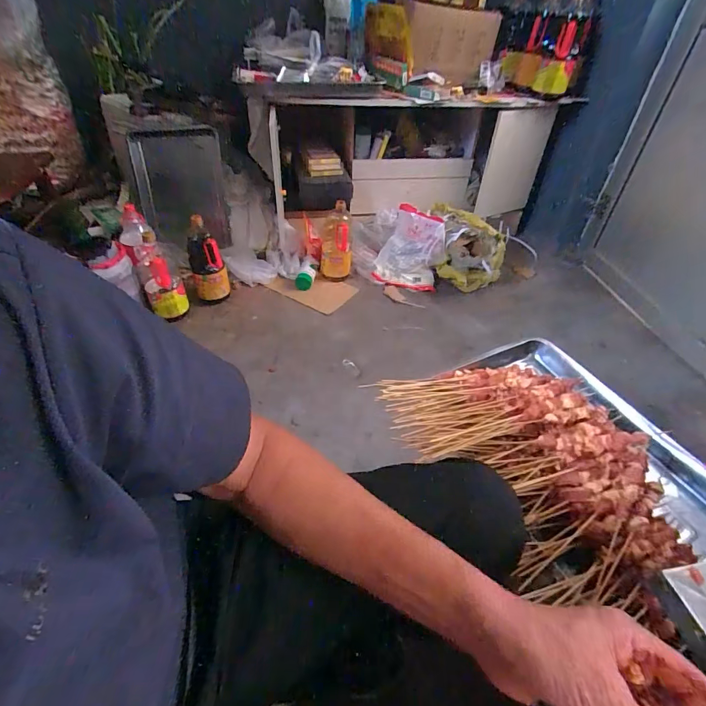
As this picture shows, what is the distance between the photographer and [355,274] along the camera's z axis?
1.464m

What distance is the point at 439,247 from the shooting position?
1404 millimetres

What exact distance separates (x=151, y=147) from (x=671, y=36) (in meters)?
1.648

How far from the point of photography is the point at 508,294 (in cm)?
144.0

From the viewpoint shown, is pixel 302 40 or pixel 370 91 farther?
pixel 302 40

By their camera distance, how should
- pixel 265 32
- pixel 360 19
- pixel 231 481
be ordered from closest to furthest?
pixel 231 481
pixel 360 19
pixel 265 32

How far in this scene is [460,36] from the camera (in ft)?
4.080

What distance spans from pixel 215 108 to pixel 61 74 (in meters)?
0.501

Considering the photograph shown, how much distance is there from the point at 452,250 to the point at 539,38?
2.306 ft

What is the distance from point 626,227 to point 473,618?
1.561 metres

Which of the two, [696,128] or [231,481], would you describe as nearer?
[231,481]

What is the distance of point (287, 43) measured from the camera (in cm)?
131.9

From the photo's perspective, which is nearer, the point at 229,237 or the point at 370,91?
the point at 370,91

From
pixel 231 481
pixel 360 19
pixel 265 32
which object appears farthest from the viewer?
pixel 265 32

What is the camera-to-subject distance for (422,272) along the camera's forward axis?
143.7cm

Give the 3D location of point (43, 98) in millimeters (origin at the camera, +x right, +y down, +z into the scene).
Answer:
(-976, -803, 1201)

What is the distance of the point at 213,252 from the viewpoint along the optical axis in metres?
1.210

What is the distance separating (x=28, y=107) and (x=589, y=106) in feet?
6.168

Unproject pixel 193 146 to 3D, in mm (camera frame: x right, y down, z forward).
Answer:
(-545, -706, 1320)

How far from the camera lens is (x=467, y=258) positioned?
1.327 meters

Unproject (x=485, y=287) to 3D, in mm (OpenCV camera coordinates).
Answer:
(482, -241, 1449)

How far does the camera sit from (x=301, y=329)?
4.138 feet

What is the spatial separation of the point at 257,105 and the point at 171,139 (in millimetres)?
321
